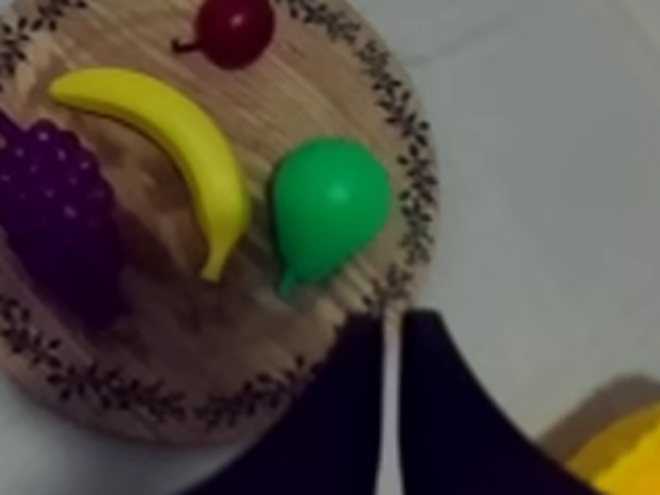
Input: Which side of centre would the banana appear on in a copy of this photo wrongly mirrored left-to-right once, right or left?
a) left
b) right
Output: b) right
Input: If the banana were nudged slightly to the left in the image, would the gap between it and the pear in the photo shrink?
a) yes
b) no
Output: b) no
